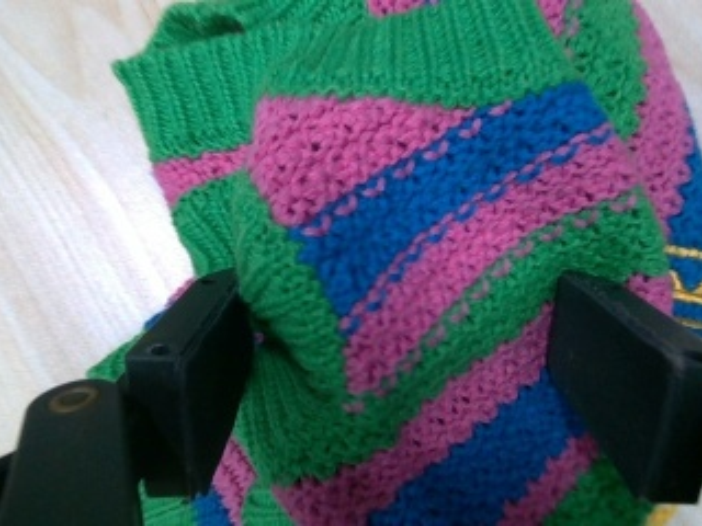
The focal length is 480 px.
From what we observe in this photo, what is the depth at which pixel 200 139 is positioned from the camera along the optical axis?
0.103m

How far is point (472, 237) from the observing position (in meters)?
0.079

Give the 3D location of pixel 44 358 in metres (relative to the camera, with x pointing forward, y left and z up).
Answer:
(0.133, 0.086, -0.027)

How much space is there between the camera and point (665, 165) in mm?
87

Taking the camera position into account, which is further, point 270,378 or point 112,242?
point 112,242

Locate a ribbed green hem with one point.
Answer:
(406, 53)

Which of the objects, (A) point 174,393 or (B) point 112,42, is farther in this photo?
(B) point 112,42

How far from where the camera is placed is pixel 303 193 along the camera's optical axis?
76mm

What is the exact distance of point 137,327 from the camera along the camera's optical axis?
5.12 inches

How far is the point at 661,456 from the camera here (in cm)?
6.1

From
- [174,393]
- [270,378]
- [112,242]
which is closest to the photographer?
[174,393]

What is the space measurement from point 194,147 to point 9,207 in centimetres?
7.5

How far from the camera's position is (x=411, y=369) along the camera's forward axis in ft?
0.262

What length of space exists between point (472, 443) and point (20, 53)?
16.4 centimetres

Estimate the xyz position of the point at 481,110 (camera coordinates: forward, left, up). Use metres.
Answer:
(0.078, -0.021, 0.025)

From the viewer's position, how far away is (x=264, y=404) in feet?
0.290

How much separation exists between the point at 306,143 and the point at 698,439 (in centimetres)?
6.8
